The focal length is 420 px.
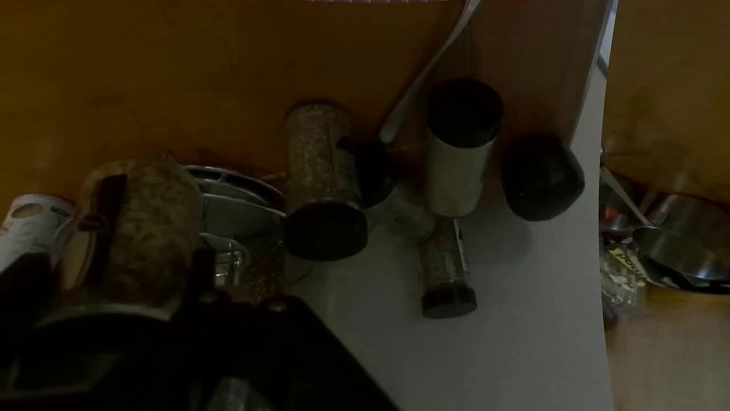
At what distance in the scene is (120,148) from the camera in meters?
0.192

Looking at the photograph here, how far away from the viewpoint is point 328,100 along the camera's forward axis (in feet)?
0.587
